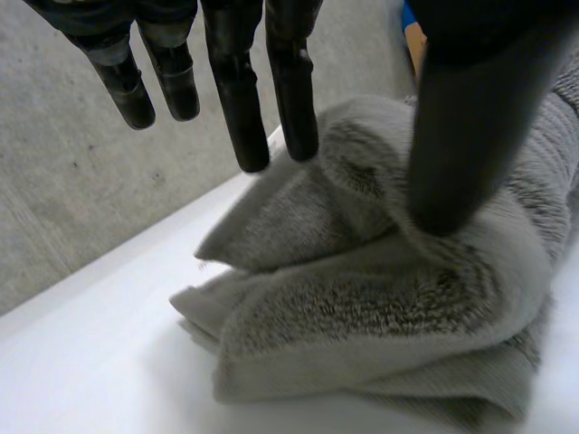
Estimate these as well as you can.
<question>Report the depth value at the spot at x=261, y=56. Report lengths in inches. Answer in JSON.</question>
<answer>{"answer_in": 32.7}</answer>
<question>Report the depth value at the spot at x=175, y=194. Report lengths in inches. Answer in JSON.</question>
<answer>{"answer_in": 27.3}</answer>
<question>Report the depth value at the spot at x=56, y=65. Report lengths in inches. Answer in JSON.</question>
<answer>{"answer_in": 22.2}</answer>
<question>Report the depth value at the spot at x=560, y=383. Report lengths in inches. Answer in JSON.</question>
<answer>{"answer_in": 6.1}</answer>
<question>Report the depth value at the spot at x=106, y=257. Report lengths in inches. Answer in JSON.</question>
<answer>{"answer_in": 23.2}</answer>
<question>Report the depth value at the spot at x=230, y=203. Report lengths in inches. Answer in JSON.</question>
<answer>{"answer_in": 23.1}</answer>
